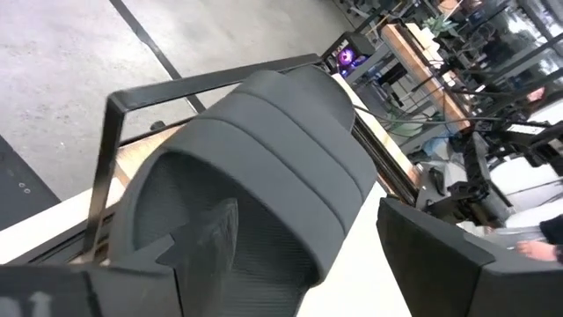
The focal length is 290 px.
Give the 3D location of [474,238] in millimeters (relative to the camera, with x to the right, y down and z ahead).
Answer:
(48, 19, 72)

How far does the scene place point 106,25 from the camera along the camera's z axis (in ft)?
5.08

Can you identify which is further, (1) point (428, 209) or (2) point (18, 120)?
(2) point (18, 120)

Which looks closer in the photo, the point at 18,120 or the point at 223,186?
the point at 223,186

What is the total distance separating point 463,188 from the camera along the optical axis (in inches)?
23.39

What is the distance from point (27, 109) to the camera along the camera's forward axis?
3.662ft

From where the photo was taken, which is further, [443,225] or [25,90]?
[25,90]

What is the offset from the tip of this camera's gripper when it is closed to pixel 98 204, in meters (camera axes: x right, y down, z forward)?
(-0.132, 0.009, 0.076)

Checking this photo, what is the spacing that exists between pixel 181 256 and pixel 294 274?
84 mm

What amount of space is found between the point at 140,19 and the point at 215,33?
1.820 ft

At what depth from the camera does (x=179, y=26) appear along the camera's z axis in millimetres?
1915

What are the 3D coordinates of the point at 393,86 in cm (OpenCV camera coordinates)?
(115.2, -77.9, 296.8)

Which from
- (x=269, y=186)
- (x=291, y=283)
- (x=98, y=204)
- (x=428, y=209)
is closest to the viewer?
(x=269, y=186)

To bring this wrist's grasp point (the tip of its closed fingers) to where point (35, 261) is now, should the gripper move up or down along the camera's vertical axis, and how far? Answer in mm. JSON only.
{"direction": "down", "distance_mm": 54}

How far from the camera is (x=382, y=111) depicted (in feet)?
8.85

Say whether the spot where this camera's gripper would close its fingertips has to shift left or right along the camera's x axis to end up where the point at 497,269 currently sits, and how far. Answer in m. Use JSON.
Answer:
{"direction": "right", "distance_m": 0.032}

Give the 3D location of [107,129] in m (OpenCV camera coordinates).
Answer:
(-0.089, -0.016, 0.143)

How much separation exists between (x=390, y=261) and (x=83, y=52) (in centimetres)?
173.6

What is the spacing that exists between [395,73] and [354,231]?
285.6cm

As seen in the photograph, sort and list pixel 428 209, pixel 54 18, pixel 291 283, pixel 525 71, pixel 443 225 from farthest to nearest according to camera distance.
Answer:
pixel 525 71
pixel 54 18
pixel 428 209
pixel 291 283
pixel 443 225

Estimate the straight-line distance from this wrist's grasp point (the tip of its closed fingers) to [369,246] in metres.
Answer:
0.40

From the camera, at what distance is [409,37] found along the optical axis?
1.81 meters

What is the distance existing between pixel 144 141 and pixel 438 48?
96.36 inches

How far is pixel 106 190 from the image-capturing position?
168 millimetres

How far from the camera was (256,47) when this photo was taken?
2.38 m

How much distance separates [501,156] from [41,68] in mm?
1728

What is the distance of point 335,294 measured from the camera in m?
0.37
